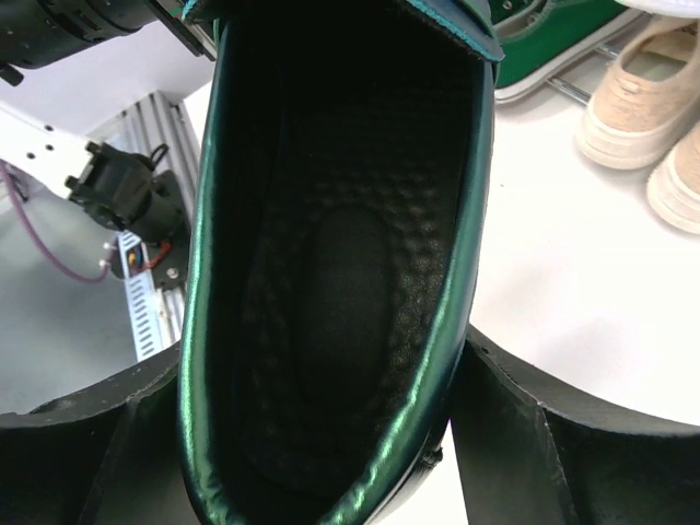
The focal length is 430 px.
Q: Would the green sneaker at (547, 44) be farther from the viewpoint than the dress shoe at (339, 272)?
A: Yes.
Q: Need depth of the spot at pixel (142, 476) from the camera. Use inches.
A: 3 inches.
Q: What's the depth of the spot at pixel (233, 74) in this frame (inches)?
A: The camera is 5 inches from the spot at pixel (233, 74).
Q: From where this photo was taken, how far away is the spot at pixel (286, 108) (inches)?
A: Its depth is about 6 inches.
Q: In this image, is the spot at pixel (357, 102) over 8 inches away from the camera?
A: No.
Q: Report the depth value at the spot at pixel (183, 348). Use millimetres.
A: Its depth is about 96 millimetres.
